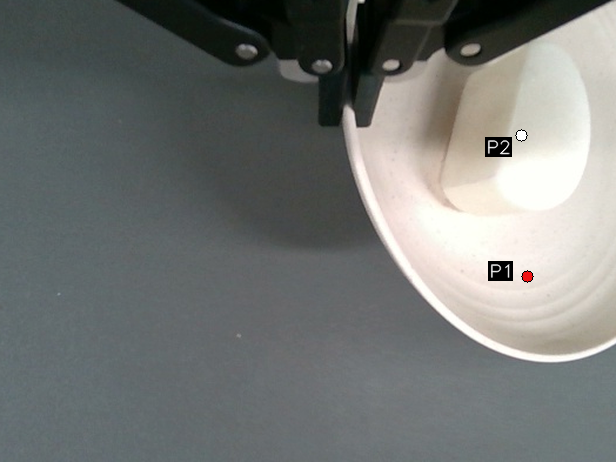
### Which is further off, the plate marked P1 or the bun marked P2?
the plate

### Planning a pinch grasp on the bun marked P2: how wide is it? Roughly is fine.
5 centimetres

